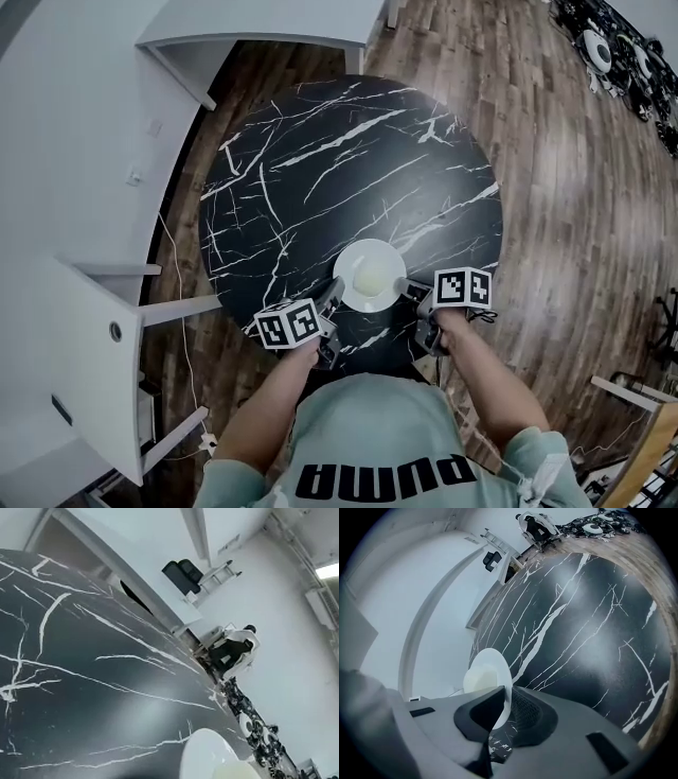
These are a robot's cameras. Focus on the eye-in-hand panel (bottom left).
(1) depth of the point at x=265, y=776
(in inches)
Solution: 78.9 in
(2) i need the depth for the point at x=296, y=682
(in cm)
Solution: 374.4 cm
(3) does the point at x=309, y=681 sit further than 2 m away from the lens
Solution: yes
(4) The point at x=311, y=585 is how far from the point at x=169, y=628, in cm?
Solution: 442.6 cm
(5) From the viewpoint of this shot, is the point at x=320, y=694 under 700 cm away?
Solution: yes
